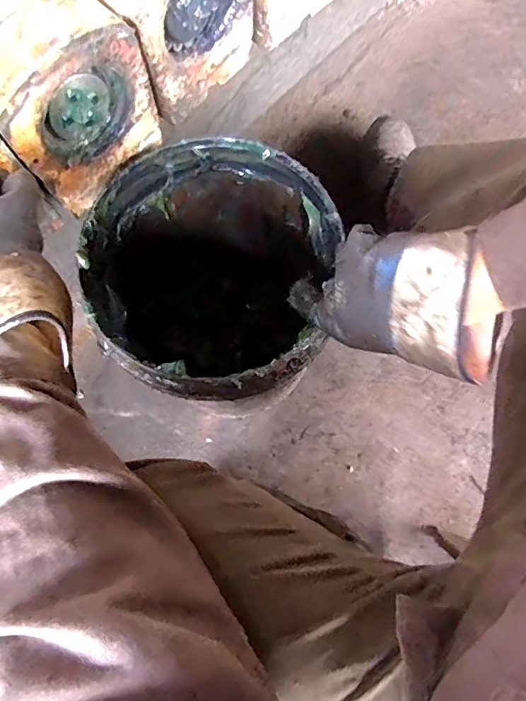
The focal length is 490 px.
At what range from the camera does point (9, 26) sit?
1.403 ft

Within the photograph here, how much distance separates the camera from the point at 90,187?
0.557 metres

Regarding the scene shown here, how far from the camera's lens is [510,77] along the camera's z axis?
1018 mm

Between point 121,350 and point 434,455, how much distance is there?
554mm

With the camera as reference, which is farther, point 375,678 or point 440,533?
point 440,533

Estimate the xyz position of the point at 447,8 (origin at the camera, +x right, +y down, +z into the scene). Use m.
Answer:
(0.406, -0.750, 1.075)

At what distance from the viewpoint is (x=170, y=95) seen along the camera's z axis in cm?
56.7

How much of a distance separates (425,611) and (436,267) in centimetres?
24.7

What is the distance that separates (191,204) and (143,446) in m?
0.396

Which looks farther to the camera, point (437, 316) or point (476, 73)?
point (476, 73)

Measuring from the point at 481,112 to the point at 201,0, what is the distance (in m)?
0.718

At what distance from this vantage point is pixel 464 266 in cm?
34.2

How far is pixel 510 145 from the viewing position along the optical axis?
0.557 metres

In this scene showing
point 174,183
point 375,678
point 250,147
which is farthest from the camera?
point 174,183

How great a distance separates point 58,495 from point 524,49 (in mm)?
1241

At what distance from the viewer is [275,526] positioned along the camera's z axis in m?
0.367

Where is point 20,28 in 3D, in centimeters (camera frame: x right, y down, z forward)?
(-21.2, -28.1, 42.8)

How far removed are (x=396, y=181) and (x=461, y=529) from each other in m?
0.546

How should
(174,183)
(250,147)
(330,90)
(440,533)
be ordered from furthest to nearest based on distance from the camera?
1. (330,90)
2. (440,533)
3. (174,183)
4. (250,147)

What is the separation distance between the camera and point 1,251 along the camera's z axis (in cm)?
31.9

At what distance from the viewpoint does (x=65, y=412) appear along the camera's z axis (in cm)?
28.5

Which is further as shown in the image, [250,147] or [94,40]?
[250,147]

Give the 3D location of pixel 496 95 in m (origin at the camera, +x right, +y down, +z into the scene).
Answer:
(0.482, -0.526, 1.012)
